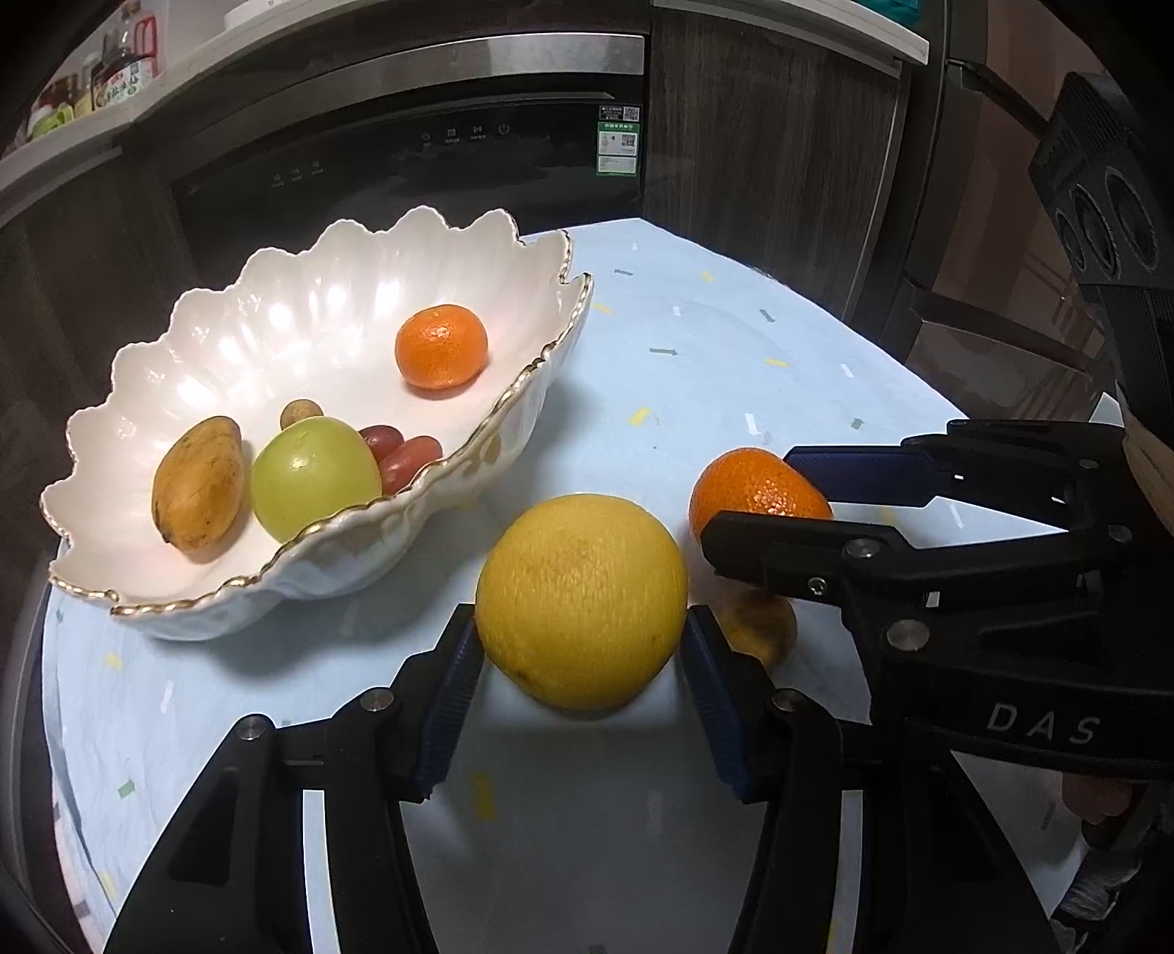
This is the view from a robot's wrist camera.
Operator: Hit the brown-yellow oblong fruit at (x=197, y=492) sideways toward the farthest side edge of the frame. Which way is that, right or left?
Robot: right
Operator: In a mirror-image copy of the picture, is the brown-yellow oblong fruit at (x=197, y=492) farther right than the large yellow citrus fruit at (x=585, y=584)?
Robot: yes
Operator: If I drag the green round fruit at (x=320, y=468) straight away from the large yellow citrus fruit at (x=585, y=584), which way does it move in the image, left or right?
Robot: left
